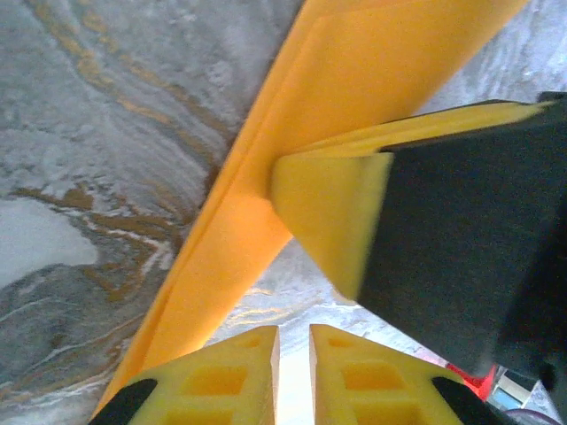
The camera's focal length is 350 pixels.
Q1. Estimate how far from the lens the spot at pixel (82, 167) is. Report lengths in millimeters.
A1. 68mm.

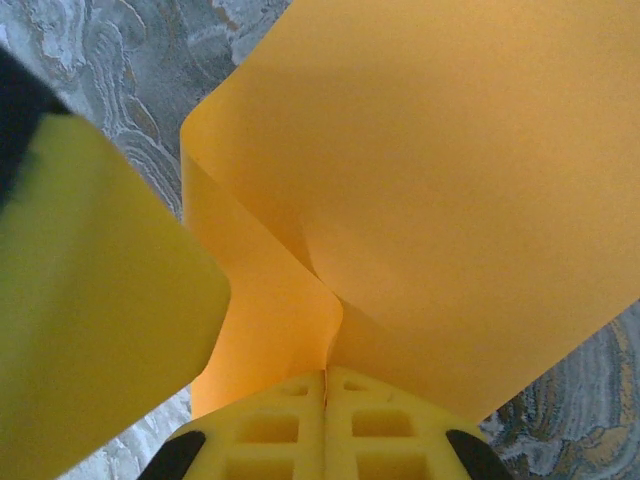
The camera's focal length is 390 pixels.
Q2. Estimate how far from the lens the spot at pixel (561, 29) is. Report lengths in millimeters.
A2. 77mm.

